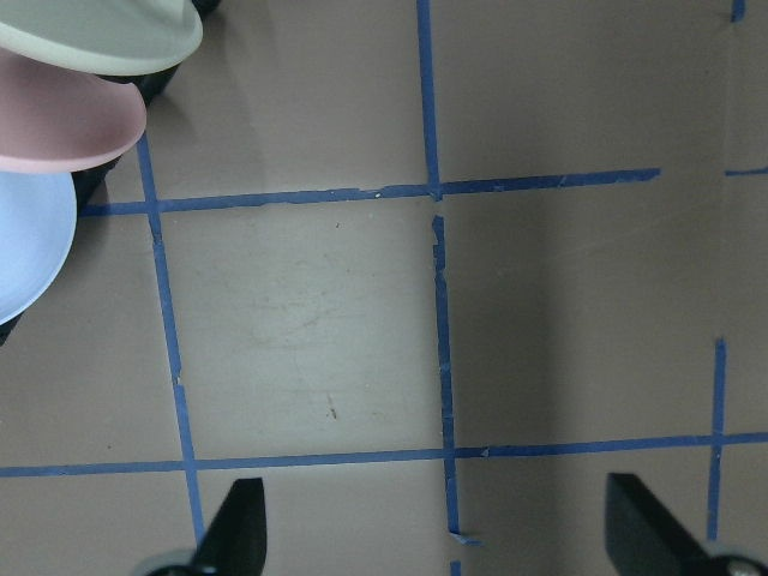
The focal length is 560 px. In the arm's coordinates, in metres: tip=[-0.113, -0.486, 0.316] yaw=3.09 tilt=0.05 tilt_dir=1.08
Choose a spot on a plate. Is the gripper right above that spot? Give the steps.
Plate: at (39, 204)
Where the gripper would land: (411, 298)
Gap right in the image ≈ -0.300 m
Gap up in the image ≈ 0.089 m
Image right, in the arm's axes = (cos(yaw), sin(yaw)) = (cos(3.09), sin(3.09)) = (-0.999, 0.052)
Image up, in the arm's axes = (-sin(yaw), cos(yaw)) = (-0.052, -0.999)
Move = gap right × image right + gap up × image up = -0.300 × (-0.999, 0.052) + 0.089 × (-0.052, -0.999) = (0.295, -0.105) m
Target = tip + move = (-0.113, -0.486) + (0.295, -0.105) = (0.182, -0.591) m
Distance to move = √(0.295² + (-0.105)²) = 0.313 m
Lined up (within 0.02 m)? 0.313 ≥ 0.02, so no
